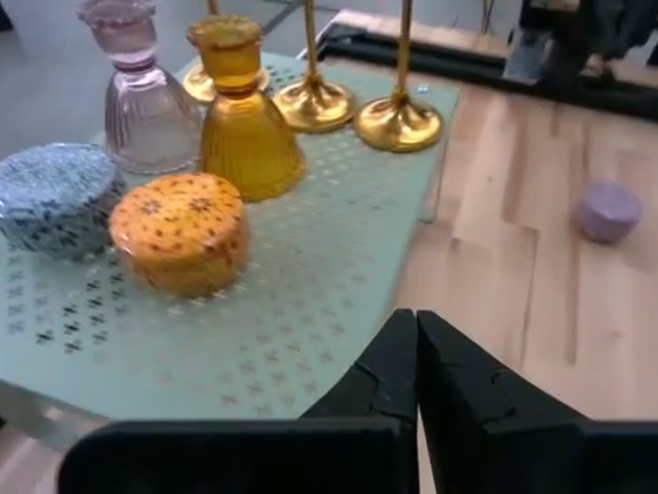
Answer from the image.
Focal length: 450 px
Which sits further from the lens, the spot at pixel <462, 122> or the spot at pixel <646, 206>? the spot at pixel <462, 122>
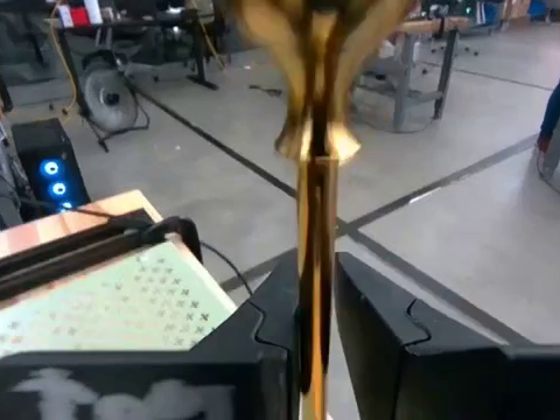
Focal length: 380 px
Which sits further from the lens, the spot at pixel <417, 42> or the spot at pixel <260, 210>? the spot at pixel <417, 42>
